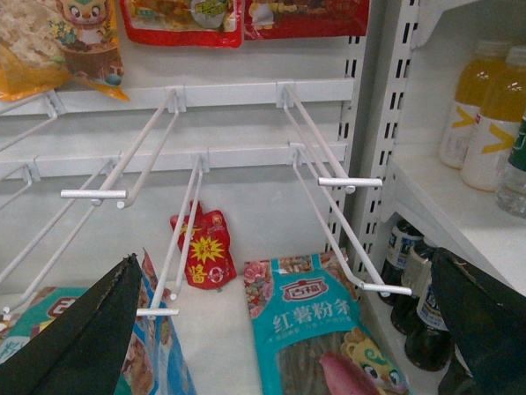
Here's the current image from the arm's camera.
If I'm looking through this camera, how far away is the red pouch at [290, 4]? The camera is 42.2 centimetres from the red pouch at [290, 4].
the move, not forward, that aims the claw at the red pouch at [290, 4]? Move 3.9 centimetres to the right and 4.7 centimetres up.
